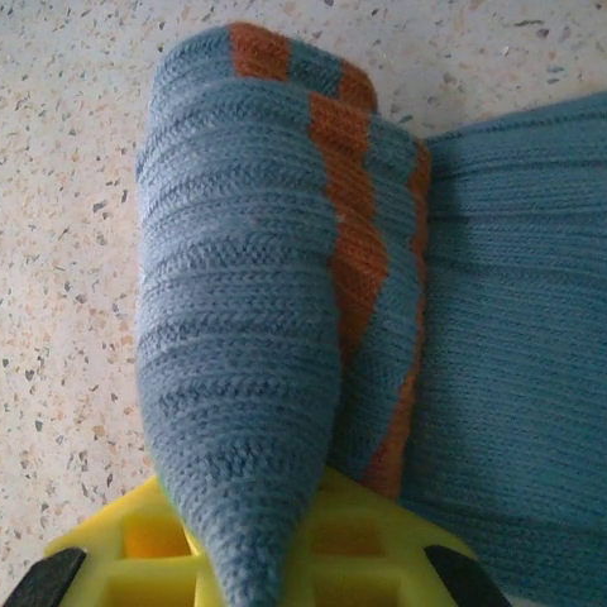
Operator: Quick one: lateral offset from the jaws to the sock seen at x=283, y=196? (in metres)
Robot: Right 0.004m.
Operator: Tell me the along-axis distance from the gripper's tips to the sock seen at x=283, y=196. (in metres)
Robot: 0.009m.
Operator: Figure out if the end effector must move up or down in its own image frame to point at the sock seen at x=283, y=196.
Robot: Up.
